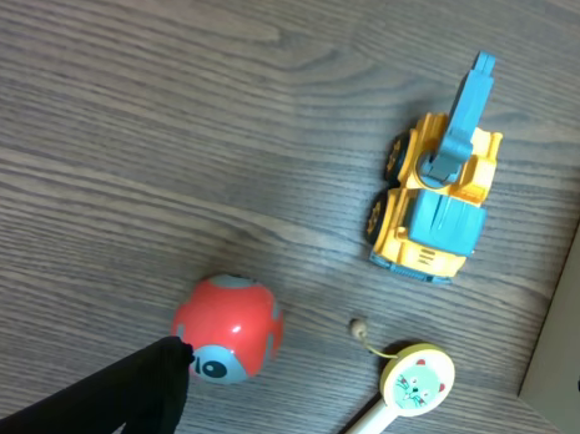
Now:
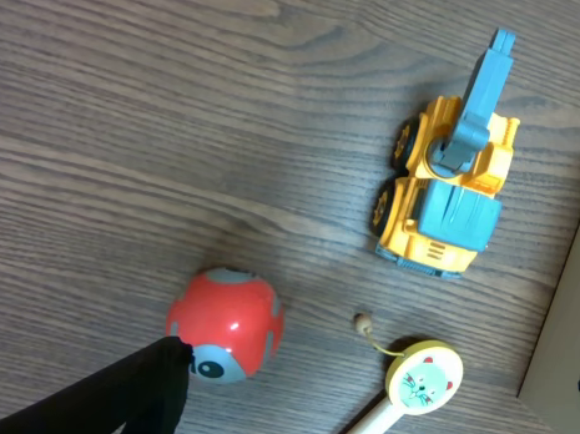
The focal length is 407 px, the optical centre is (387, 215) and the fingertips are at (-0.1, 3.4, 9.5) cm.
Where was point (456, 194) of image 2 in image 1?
[443, 203]
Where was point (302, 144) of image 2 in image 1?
[300, 158]
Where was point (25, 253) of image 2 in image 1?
[38, 262]
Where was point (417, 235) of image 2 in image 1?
[408, 241]
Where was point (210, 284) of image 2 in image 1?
[213, 289]
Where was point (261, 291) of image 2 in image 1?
[262, 295]
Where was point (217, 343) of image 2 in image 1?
[221, 344]
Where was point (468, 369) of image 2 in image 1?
[460, 372]
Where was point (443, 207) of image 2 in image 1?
[431, 215]
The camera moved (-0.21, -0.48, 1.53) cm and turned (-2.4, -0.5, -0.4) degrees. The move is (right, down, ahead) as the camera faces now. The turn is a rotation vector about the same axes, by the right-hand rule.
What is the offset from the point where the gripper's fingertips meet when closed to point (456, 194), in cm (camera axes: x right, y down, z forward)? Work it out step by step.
Same point in image 1: (443, 203)
Lens distortion: small
Corrected for the turn = (443, 203) rotated by (2.4, 0.5, 0.4) degrees = (447, 186)
Parallax in x = 447 - 456 = -9 px, too small to triangulate
Estimated depth ≈ 19.6 cm
Right of the camera = (x - centre x) · depth / focal length = (456 - 387) · 19.6 / 407 = 3.3 cm
Down from the camera = (y - centre y) · depth / focal length = (194 - 215) · 19.6 / 407 = -1.0 cm
Offset = (right, down, depth) - fingertips = (3.3, -1.0, 19.6) - (-0.1, 3.4, 9.5) = (3.4, -4.4, 10.1) cm
Between the fingers? no
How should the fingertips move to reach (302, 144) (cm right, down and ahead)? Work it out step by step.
Same point in image 1: (300, 158)
Lens distortion: small
Corrected for the turn = (300, 158) rotated by (2.4, 0.5, 0.4) degrees = (304, 140)
Parallax in y = 140 - 144 = -4 px, too small to triangulate
Estimated depth ≈ 25.1 cm
Right of the camera = (x - centre x) · depth / focal length = (302 - 387) · 25.1 / 407 = -5.2 cm
Down from the camera = (y - centre y) · depth / focal length = (144 - 215) · 25.1 / 407 = -4.4 cm
Offset = (right, down, depth) - fingertips = (-5.2, -4.4, 25.1) - (-0.1, 3.4, 9.5) = (-5.1, -7.8, 15.6) cm
Between the fingers? no
